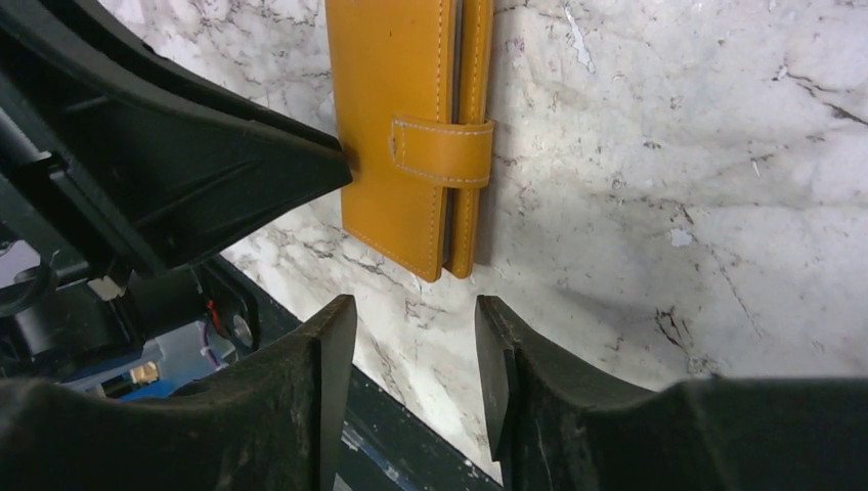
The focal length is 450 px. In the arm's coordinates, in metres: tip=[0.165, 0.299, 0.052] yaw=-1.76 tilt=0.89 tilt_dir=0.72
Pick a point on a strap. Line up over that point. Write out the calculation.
Strap: at (441, 152)
Spot straight below the gripper: (490, 266)
Offset right in the image ≈ -0.006 m
Offset up in the image ≈ 0.047 m
Image right, in the arm's axes = (cos(yaw), sin(yaw)) = (cos(-1.76), sin(-1.76)) = (-0.188, -0.982)
Image up, in the arm's axes = (-sin(yaw), cos(yaw)) = (0.982, -0.188)
Move = offset right × image right + offset up × image up = -0.006 × (-0.188, -0.982) + 0.047 × (0.982, -0.188) = (0.047, -0.003) m
Target = tip + move = (0.165, 0.299) + (0.047, -0.003) = (0.212, 0.296) m
Distance to move = √(0.047² + (-0.003)²) = 0.047 m
Already lined up (within 0.02 m)? 0.047 ≥ 0.02, so no
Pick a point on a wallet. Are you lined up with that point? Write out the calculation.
Wallet: at (407, 45)
Spot straight below the gripper: (490, 266)
Offset right in the image ≈ -0.020 m
Offset up in the image ≈ 0.081 m
Image right, in the arm's axes = (cos(yaw), sin(yaw)) = (cos(-1.76), sin(-1.76)) = (-0.188, -0.982)
Image up, in the arm's axes = (-sin(yaw), cos(yaw)) = (0.982, -0.188)
Move = offset right × image right + offset up × image up = -0.020 × (-0.188, -0.982) + 0.081 × (0.982, -0.188) = (0.083, 0.004) m
Target = tip + move = (0.165, 0.299) + (0.083, 0.004) = (0.248, 0.303) m
Distance to move = √(0.083² + 0.004²) = 0.083 m
Lined up (within 0.02 m)? 0.083 ≥ 0.02, so no
